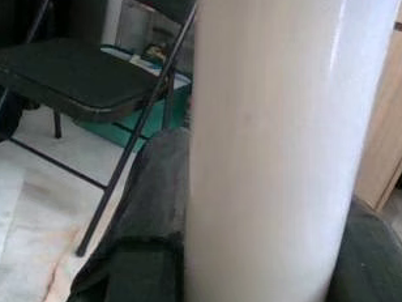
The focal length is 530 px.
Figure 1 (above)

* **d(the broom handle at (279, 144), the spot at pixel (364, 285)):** 23 millimeters
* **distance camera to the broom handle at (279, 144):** 58 millimeters
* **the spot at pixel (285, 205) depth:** 61 millimeters
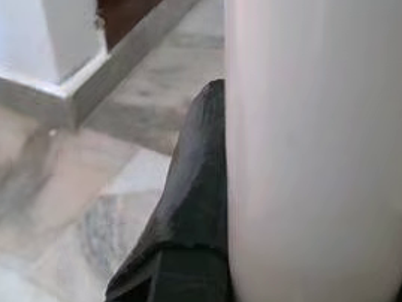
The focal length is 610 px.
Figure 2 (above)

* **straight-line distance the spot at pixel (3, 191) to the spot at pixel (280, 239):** 1116 millimeters
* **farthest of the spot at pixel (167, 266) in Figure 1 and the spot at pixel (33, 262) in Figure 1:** The spot at pixel (33, 262) in Figure 1
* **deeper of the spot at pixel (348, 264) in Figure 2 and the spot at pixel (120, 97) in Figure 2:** The spot at pixel (120, 97) in Figure 2
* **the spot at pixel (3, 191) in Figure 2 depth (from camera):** 1116 millimeters
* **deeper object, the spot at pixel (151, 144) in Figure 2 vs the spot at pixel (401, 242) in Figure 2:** The spot at pixel (151, 144) in Figure 2
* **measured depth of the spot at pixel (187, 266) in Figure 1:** 70 millimeters
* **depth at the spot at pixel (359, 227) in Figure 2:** 60 millimeters
